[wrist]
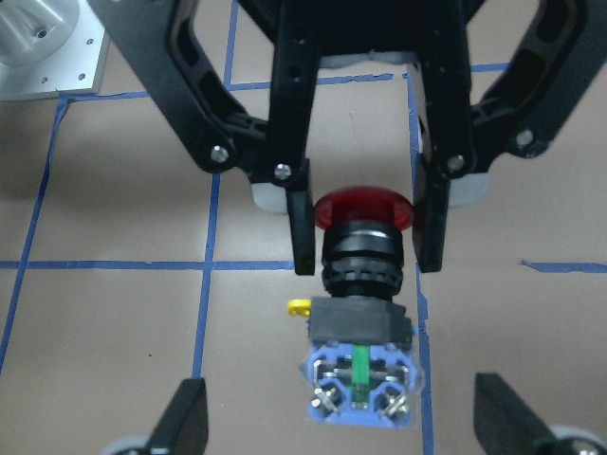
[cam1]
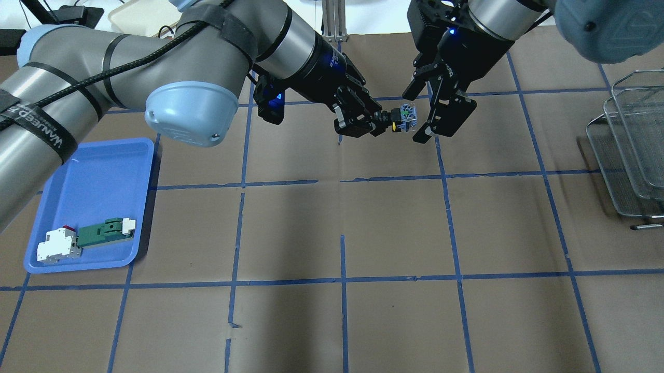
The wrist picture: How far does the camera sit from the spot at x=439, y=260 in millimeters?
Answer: about 155 mm
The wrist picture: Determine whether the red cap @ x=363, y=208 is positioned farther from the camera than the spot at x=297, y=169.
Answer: yep
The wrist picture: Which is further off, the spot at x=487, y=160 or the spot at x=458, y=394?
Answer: the spot at x=458, y=394
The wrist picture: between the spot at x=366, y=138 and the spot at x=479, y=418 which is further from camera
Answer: the spot at x=366, y=138
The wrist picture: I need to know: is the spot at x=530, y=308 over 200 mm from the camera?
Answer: yep
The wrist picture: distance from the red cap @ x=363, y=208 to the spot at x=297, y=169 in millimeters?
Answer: about 39 mm
